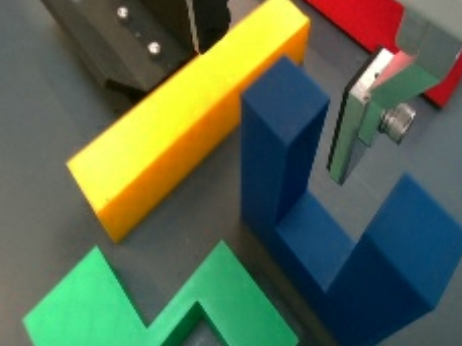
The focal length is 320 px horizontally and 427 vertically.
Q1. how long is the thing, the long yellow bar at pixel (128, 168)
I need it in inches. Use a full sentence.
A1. The overall length of the long yellow bar at pixel (128, 168) works out to 7.6in.

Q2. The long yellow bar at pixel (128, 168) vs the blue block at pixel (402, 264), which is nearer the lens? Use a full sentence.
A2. Of the long yellow bar at pixel (128, 168) and the blue block at pixel (402, 264), the one in front from the camera's view is the blue block.

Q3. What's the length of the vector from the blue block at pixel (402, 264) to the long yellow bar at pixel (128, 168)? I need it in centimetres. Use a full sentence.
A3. Measured in 3D, the distance from the blue block at pixel (402, 264) to the long yellow bar at pixel (128, 168) is 15.9cm.

